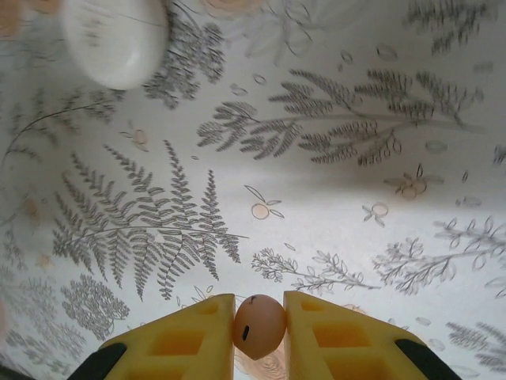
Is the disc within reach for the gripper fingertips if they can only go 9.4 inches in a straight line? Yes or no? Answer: yes
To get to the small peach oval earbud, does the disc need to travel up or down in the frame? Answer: down
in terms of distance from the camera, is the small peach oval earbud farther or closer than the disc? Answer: closer
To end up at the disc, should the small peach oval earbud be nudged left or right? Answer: left
